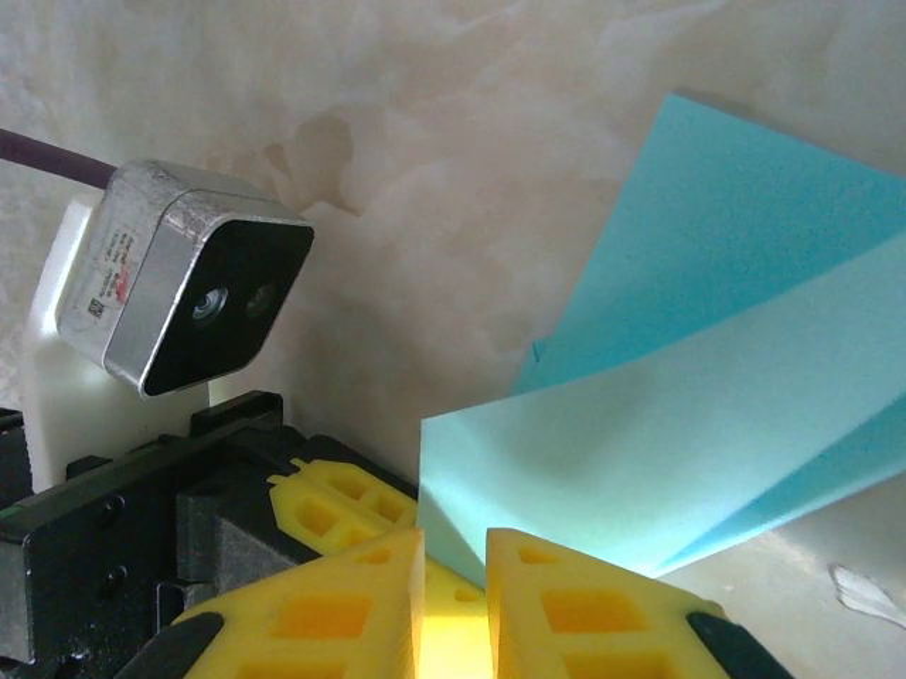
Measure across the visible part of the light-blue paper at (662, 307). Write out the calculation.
Actual span ≈ 8.9 cm
Edge pixels: (662, 106), (662, 572)
Span in pixels = 572 − 106 = 466 px
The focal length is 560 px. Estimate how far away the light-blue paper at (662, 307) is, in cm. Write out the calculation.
Depth = focal length × actual span / span in pixels = 560 × 8.9 / 466 = 10.7 cm
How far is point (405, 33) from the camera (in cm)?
13.1
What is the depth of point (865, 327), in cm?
8.4
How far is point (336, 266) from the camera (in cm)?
16.2
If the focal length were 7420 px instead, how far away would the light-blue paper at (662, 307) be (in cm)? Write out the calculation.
Depth = focal length × actual span / span in pixels = 7420 × 8.9 / 466 = 141.7 cm
